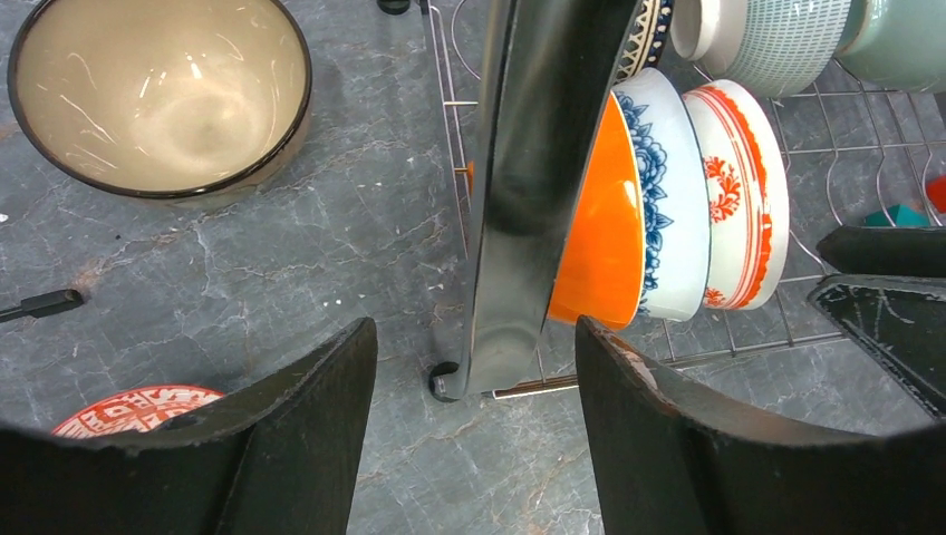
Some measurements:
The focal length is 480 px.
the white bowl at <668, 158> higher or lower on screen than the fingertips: higher
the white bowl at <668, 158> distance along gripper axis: 63 mm
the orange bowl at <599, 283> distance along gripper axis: 31 mm
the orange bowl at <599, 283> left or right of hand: right
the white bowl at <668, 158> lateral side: right
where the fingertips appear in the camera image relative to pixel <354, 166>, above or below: below
